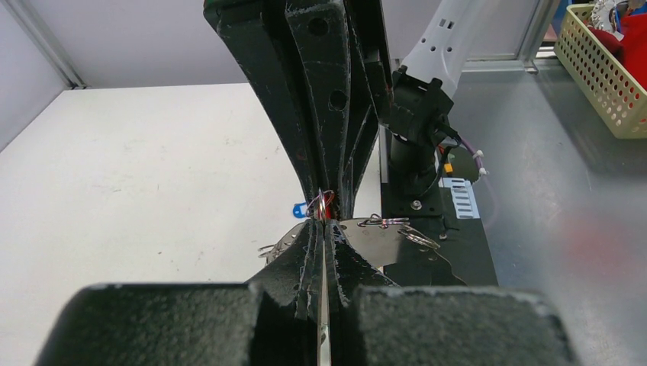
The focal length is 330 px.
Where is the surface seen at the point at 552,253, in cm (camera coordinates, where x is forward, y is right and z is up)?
(39.4, 27.1, -8.1)

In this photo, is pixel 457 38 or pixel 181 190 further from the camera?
pixel 181 190

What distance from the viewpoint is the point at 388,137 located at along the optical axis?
53.0 cm

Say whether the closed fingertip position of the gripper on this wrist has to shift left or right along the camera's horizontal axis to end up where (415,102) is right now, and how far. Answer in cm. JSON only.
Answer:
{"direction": "right", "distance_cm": 10.3}

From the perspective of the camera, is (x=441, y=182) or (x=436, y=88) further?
(x=441, y=182)

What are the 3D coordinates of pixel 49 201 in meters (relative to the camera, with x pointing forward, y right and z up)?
(0.514, -0.437, -0.024)

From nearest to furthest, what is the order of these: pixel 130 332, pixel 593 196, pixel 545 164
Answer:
pixel 130 332, pixel 593 196, pixel 545 164

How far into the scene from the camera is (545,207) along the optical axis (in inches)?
17.18

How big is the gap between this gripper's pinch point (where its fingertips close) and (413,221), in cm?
31.0

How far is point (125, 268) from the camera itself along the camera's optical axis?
0.428 m

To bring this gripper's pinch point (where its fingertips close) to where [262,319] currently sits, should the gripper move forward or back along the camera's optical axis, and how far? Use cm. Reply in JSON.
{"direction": "back", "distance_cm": 11.2}

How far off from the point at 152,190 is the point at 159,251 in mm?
117

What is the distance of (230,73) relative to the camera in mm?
741

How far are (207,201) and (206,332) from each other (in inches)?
19.19

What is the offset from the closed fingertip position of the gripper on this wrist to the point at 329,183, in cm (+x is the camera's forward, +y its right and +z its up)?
(1.9, 0.2, 2.0)

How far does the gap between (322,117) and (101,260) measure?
1.423 feet

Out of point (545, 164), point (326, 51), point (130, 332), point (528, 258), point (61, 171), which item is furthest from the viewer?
point (61, 171)

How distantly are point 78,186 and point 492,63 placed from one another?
783mm

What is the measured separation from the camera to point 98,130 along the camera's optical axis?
622 mm

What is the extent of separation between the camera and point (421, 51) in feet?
1.261

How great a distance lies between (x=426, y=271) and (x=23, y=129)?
2.587 feet

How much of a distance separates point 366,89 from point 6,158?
73.2cm

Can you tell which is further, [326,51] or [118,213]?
[118,213]

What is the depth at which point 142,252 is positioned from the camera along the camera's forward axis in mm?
441

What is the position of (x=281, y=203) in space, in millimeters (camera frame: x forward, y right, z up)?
(475, -66, -25)

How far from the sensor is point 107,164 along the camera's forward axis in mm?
559

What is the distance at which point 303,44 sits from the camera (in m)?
0.134
